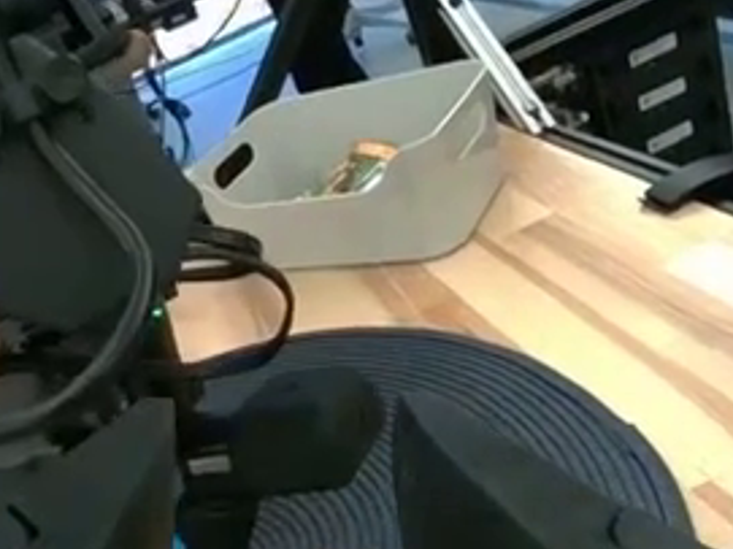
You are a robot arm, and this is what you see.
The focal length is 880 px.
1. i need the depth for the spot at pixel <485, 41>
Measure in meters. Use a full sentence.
The distance between the lens and the spot at pixel <485, 41> is 0.708 meters.
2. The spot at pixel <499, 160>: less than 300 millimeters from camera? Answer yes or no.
no
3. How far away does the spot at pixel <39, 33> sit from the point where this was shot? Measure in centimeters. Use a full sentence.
In this image, the depth of the spot at pixel <39, 33> is roughly 28.3 centimeters.
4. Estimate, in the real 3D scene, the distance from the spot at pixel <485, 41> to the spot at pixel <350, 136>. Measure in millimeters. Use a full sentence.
As the crow flies, the spot at pixel <485, 41> to the spot at pixel <350, 136> is 128 millimeters.
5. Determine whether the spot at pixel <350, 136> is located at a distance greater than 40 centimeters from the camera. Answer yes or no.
yes
